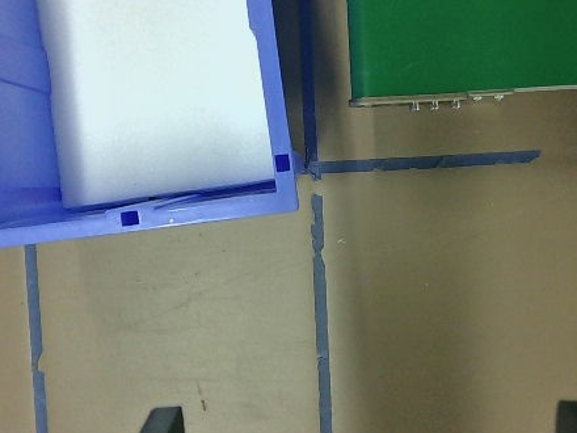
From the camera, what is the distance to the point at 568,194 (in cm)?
48.3

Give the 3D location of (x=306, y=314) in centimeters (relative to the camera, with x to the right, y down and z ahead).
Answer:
(1.5, 8.2, 51.0)

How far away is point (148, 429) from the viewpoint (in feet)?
0.428

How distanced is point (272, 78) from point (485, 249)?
24.2 cm

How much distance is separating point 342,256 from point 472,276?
10.8 centimetres

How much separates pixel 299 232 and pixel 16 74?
0.240 m

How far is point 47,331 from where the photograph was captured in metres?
0.530

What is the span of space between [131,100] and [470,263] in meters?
0.300

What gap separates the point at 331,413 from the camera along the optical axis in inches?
20.28

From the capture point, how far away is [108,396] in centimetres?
53.0

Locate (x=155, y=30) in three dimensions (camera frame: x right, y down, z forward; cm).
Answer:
(-10.2, -14.2, 46.6)

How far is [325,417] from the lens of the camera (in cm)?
51.6

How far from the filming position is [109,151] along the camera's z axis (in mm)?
475

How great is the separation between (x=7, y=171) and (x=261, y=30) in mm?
194

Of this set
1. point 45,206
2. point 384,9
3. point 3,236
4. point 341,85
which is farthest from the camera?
point 341,85

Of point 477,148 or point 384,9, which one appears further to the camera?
point 477,148

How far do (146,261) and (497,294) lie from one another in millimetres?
294

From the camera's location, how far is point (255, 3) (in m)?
0.358

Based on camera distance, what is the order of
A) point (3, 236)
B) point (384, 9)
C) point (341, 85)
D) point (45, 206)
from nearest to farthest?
point (3, 236), point (384, 9), point (45, 206), point (341, 85)

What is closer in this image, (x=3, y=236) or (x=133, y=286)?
(x=3, y=236)

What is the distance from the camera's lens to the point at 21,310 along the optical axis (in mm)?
530

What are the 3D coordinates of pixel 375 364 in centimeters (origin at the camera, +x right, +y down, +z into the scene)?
(7.3, 12.3, 50.8)

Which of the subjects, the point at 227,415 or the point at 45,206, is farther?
the point at 227,415
